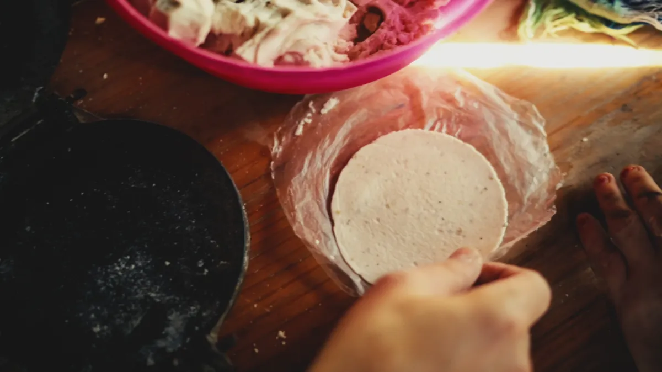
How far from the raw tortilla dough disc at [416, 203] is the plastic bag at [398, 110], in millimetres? 79 mm
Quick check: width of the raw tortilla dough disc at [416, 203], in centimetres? 12.9 cm
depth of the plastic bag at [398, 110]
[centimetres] 56.1 cm
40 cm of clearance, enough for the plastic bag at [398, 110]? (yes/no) yes
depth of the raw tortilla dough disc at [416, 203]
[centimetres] 53.1 cm
